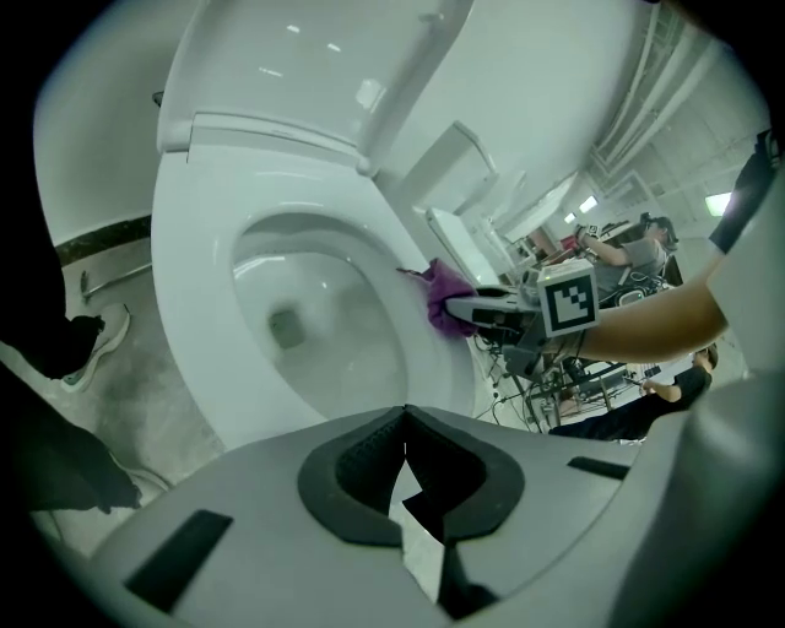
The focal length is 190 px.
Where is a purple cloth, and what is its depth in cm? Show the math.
Position in the image: (445, 285)
Edges: (428, 305), (467, 282)
Span in pixels = √((467 − 428)² + (305 − 282)²) = 45 px
True span ≈ 6.0 cm
Distance = focal length × true span / span in pixels = 190 × 6.0 / 45 = 25.3 cm
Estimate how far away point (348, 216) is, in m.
0.279
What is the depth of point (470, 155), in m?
0.497
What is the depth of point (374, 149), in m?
0.329
